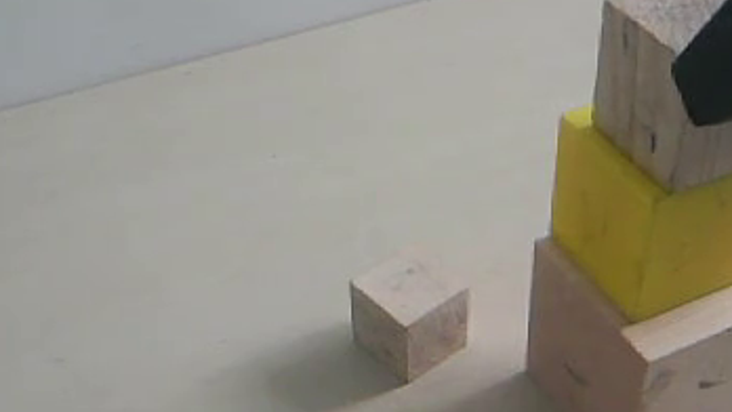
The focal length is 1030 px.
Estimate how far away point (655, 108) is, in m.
0.34
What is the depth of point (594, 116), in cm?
37.7
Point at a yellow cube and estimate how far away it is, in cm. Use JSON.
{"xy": [659, 249], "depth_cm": 36.7}
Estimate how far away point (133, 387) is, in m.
0.48
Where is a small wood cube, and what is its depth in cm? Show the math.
Location: (411, 314)
Edges: (378, 266), (441, 360)
Size in pixels = √((441 − 378)² + (360 − 266)²) = 113 px
Real size ≈ 5.3 cm
Distance from the camera = focal length × real size ÷ size in pixels = 1030 × 5.3 ÷ 113 = 48.3 cm
